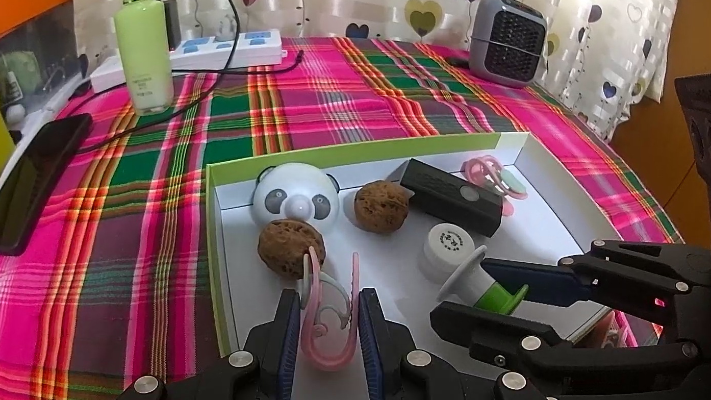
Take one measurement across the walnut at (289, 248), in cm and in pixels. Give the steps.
True size ≈ 2.7 cm
Edges: (270, 269), (312, 226)
Size in pixels = √((312 − 270)² + (269 − 226)²) = 60 px
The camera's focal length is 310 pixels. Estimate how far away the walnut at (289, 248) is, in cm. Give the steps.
Distance from the camera = focal length × true size ÷ size in pixels = 310 × 2.7 ÷ 60 = 13.9 cm
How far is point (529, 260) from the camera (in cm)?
17.0
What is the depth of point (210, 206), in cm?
14.3
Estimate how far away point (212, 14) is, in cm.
41.4
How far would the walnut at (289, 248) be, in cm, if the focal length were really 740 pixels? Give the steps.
Distance from the camera = focal length × true size ÷ size in pixels = 740 × 2.7 ÷ 60 = 33.3 cm
